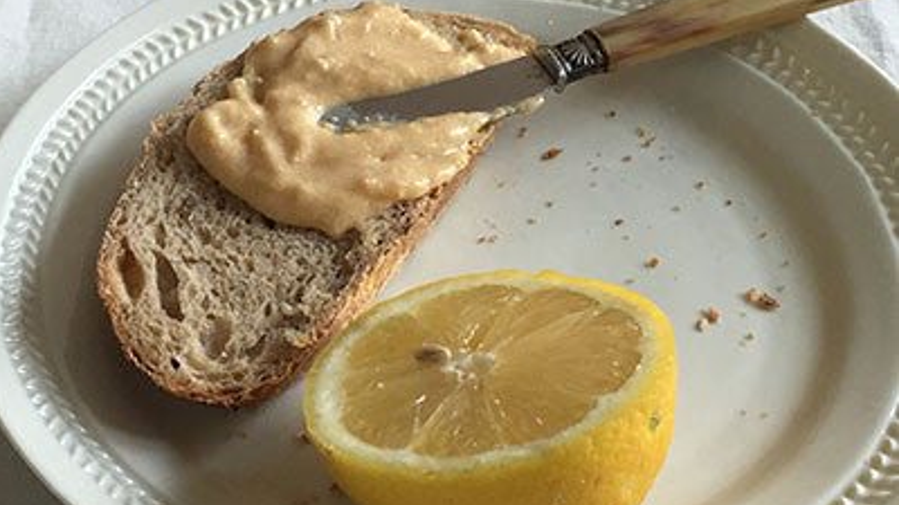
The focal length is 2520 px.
[INFO] camera range to the lemon half (m): 0.48
[INFO] the butter knife at x=637, y=39 ↔ the lemon half at x=500, y=411 distance (m): 0.13
[INFO] the butter knife z distance from camera (m): 0.58
